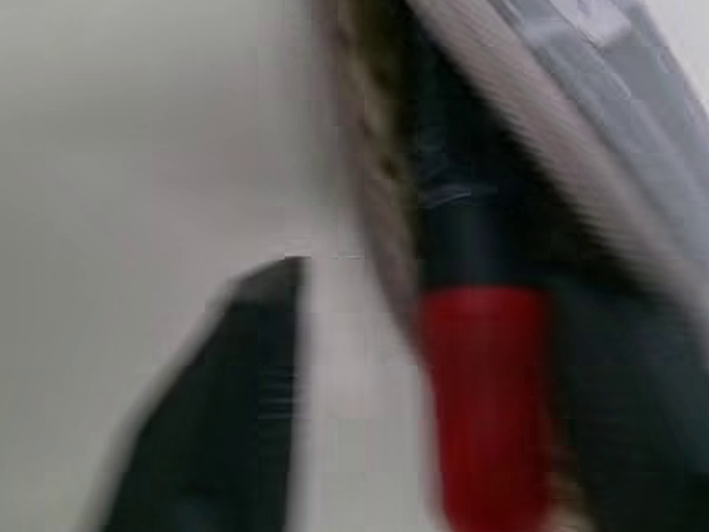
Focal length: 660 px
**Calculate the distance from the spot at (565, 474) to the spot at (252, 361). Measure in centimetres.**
4.4 centimetres

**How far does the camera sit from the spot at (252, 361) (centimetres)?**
7.3 centimetres

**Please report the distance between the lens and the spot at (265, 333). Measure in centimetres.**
7.7 centimetres

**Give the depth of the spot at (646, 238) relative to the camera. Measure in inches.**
3.3 inches

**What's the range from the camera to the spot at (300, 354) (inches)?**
3.3 inches

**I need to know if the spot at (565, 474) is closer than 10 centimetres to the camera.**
yes

